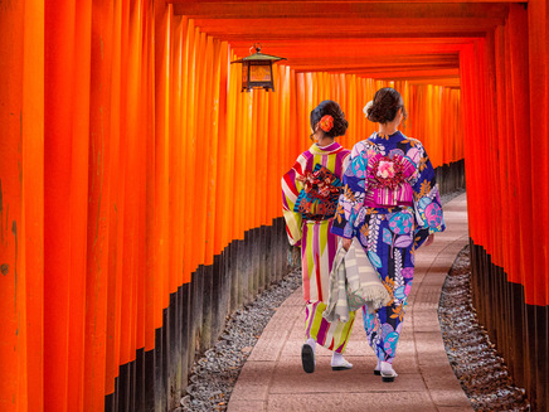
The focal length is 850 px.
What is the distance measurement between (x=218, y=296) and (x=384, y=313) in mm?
2222

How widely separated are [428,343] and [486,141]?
1.83m

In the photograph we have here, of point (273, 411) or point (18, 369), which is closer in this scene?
point (18, 369)

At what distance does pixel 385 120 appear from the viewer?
19.3 ft

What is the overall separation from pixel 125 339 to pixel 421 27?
3.60 metres

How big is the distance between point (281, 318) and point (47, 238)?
6329 millimetres

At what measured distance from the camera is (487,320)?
7.57m

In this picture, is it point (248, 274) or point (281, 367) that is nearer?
point (281, 367)

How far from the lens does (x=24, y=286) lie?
2.09m

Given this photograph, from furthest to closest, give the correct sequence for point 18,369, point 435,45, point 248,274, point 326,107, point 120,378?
point 248,274, point 435,45, point 326,107, point 120,378, point 18,369

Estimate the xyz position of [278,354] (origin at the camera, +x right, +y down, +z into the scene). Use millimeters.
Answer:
(39, 1211, 6996)

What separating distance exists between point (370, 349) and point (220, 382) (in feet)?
4.90

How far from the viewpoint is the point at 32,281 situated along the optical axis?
2.26 meters

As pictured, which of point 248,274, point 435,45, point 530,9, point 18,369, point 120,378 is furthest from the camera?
point 248,274

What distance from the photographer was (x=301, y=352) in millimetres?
6618

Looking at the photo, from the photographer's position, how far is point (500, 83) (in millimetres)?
6295

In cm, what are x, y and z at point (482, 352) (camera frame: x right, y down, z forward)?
(176, 123, 708)

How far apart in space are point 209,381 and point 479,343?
8.32 ft

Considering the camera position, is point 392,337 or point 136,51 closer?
point 136,51

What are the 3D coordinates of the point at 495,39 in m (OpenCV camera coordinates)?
(1.71, -1.29, 6.49)

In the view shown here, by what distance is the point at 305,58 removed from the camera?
904 centimetres

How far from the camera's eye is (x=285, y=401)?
5.59 m

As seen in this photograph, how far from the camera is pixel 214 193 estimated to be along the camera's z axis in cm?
719
